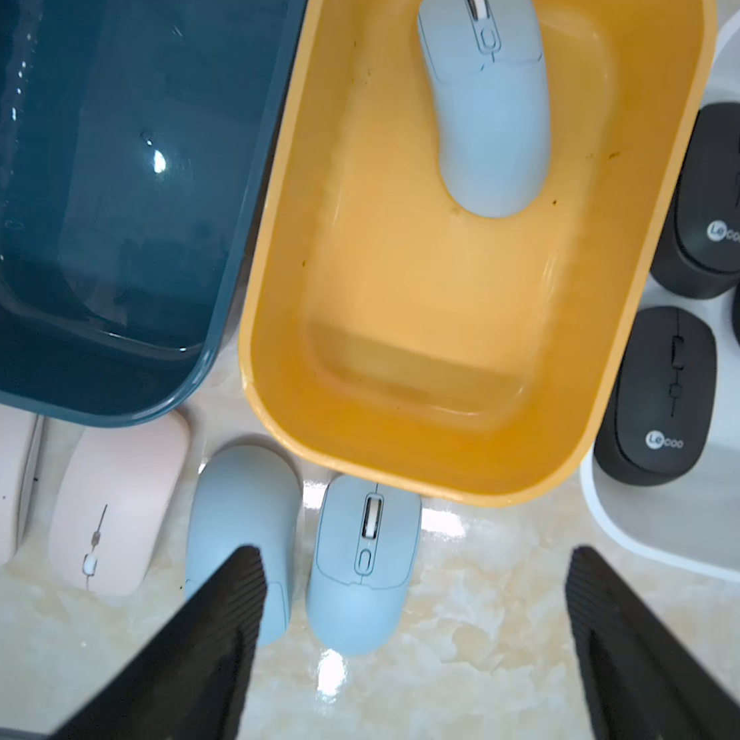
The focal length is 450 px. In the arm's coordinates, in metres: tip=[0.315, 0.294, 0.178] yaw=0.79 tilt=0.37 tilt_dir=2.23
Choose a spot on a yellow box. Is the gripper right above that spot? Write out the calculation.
Yellow box: pixel (269, 355)
Spot straight below the gripper: (406, 393)
Offset right in the image ≈ -0.065 m
Offset up in the image ≈ 0.027 m
Image right, in the arm's axes = (cos(yaw), sin(yaw)) = (cos(0.79), sin(0.79)) = (0.704, 0.710)
Image up, in the arm's axes = (-sin(yaw), cos(yaw)) = (-0.710, 0.704)
Move = offset right · image right + offset up · image up = -0.065 · (0.704, 0.710) + 0.027 · (-0.710, 0.704) = (-0.065, -0.027) m
New position = tip + move = (0.315, 0.294) + (-0.065, -0.027) = (0.250, 0.267) m
Length of the move = √((-0.065)² + (-0.027)²) = 0.070 m
Lined up (within 0.02 m)? 0.070 ≥ 0.02, so no
